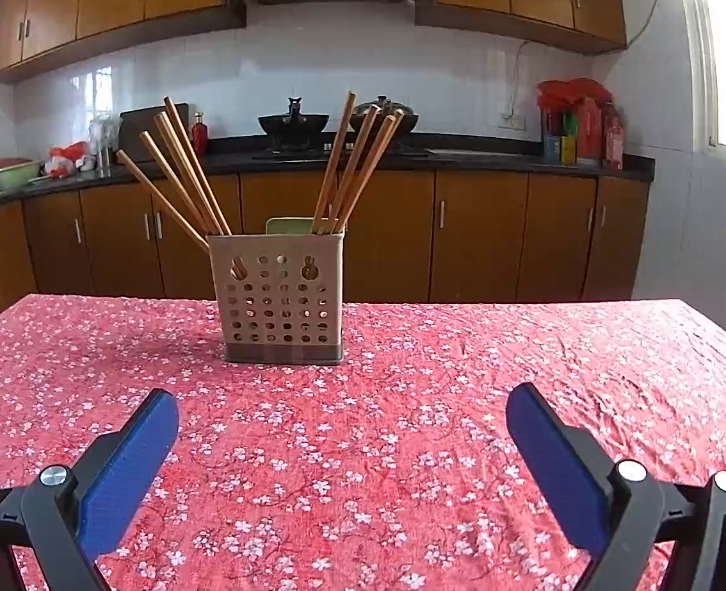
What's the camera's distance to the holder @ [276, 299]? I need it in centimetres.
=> ~38.5 cm.
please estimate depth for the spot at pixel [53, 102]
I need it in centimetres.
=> ~163.6 cm.
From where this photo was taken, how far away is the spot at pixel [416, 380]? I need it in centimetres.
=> ~39.5 cm.
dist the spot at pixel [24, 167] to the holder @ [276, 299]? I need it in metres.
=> ~2.212 m.
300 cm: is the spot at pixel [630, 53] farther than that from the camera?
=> No.
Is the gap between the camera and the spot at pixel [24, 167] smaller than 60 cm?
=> No.
